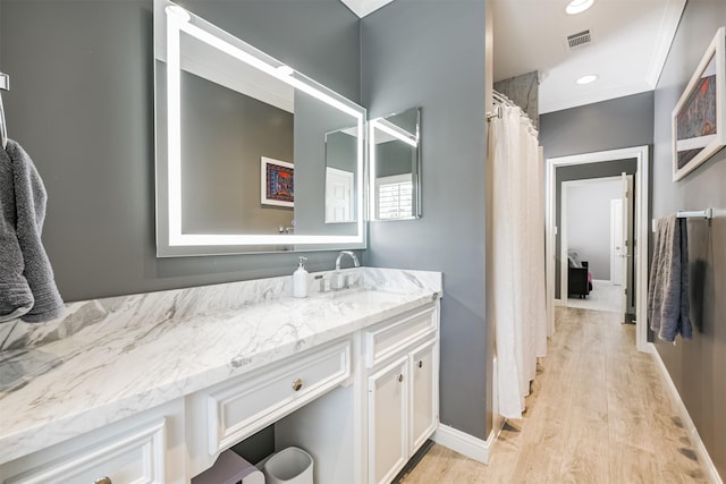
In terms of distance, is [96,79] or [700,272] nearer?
[96,79]

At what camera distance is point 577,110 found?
11.6ft

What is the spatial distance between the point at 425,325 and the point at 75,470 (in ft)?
4.47

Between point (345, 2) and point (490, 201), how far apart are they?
1.53 m

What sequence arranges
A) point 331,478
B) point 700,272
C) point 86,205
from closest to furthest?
point 86,205
point 331,478
point 700,272

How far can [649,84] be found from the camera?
3.07 meters

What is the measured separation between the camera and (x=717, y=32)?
134 centimetres

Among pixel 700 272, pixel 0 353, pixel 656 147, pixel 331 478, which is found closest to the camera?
pixel 0 353

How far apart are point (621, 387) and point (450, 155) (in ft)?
7.44

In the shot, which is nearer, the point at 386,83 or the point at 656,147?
the point at 386,83

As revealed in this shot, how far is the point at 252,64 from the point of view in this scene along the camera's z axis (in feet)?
4.78

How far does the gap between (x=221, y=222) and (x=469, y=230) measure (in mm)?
1192

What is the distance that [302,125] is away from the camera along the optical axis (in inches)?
67.0

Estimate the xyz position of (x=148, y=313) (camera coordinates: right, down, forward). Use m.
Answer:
(-0.75, 0.25, 1.11)

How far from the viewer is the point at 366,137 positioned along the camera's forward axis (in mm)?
2064

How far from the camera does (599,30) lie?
7.38 ft

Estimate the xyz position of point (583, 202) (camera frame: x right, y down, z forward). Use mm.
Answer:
(5073, -913, 7285)

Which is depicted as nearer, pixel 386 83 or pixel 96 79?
pixel 96 79

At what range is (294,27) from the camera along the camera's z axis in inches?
65.7

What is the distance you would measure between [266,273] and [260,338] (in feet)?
1.97

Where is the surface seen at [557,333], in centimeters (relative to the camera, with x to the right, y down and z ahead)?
(229, 108, 373)

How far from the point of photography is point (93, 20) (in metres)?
1.01

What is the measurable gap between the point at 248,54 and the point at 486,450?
2.23 m
